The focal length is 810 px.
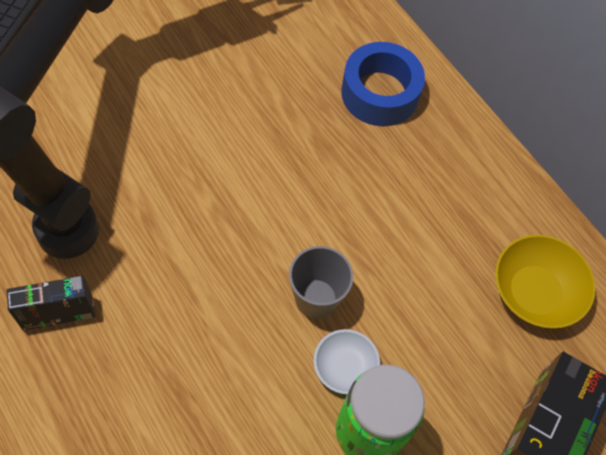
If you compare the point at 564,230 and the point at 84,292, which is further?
the point at 564,230

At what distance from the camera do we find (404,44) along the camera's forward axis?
1241 mm

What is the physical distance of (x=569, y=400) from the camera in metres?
0.93

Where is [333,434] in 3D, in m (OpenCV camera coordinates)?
(0.037, 0.246, 0.970)

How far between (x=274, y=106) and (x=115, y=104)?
0.743ft

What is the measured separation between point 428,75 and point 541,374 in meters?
0.47

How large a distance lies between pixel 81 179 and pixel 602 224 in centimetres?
93.8

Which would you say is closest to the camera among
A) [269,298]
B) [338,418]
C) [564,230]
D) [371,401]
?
[371,401]

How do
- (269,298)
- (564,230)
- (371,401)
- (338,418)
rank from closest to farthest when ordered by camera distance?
(371,401), (338,418), (269,298), (564,230)

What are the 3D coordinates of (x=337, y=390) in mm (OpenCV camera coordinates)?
(41, 194, 974)

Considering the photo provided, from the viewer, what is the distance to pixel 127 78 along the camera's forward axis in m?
1.18

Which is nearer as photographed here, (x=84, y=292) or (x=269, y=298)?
(x=84, y=292)

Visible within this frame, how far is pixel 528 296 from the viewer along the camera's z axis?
3.485ft

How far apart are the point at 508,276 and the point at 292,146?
1.132 ft

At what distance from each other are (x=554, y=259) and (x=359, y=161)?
0.966ft

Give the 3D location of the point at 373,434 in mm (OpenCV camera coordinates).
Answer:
(73, 213, 836)

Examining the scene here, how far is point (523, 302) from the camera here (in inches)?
41.67

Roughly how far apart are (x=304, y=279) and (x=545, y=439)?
13.55 inches

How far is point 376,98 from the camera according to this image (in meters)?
1.13

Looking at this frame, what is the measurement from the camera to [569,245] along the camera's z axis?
1.06m

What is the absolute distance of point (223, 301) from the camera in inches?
40.80

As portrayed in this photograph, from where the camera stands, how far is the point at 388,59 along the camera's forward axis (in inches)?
46.59

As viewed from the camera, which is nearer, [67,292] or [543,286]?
[67,292]
